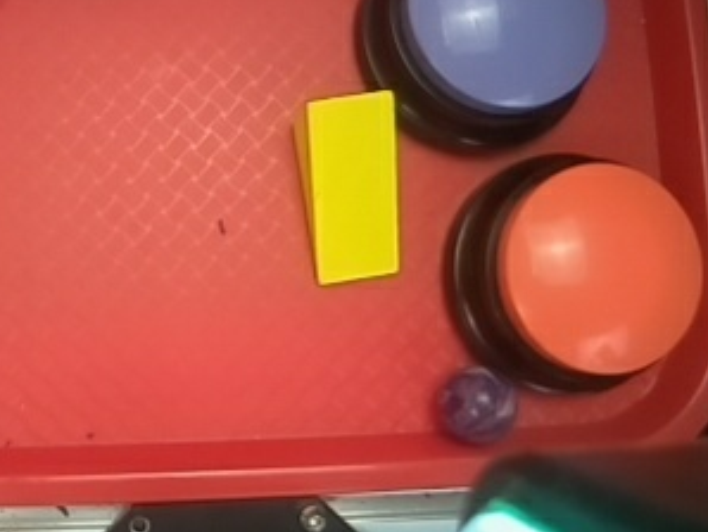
depth of the spot at (464,340)
Measure in millimeters. A rough figure will do. Reply in plain English.
That's 303 millimetres.

From where this photo was taken, how far away is the spot at (153,300), in millimeters? A rough figure will do. Reply in plain English.
276 millimetres, roughly.

What's the depth to the spot at (331,217), in millimeters? A rough figure will do. Reply in plain English.
Depth: 283 millimetres.

What distance is the spot at (115,115) from the camera at, in millimeters? A rough figure will do. Reply in plain English.
Its depth is about 279 millimetres.

